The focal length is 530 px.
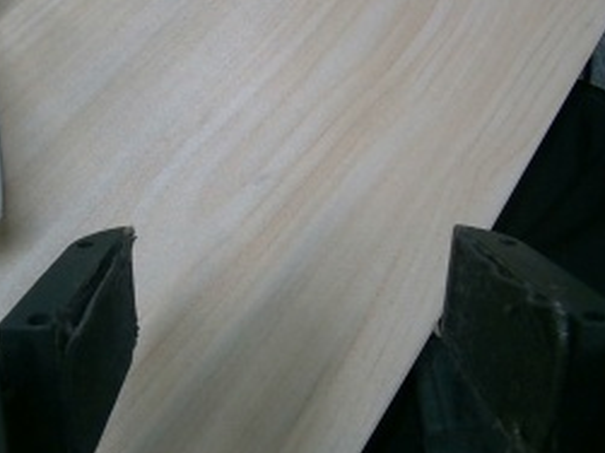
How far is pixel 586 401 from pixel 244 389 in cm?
7.5

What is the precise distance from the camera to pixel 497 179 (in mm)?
156

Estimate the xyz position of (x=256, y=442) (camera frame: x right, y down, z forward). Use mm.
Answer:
(-11, 50, 119)

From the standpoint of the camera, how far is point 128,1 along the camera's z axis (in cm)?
15.2

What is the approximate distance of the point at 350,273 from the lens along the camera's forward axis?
138 millimetres

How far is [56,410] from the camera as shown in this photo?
0.210 ft

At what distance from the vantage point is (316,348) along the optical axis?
5.10 inches

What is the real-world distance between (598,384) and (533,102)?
121mm

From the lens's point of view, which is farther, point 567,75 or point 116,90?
point 567,75

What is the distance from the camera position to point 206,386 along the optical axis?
0.121m

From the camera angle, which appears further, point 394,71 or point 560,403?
point 394,71

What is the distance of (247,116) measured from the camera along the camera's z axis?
14.7 cm

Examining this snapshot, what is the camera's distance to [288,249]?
0.136 m

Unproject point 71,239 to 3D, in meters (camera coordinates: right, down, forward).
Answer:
(-0.058, 0.003, 0.125)

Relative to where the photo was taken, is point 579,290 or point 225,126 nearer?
point 579,290

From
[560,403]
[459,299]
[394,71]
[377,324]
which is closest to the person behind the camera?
[560,403]

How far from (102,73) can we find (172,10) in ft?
0.098

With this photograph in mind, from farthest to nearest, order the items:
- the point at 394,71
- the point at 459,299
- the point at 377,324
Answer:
the point at 394,71 → the point at 377,324 → the point at 459,299

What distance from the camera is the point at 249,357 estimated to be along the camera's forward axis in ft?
0.411

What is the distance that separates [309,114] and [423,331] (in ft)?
0.220

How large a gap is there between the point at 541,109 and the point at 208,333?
0.122m

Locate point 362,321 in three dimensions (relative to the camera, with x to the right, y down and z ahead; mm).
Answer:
(15, 24, 134)

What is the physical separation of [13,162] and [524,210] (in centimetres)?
20.2
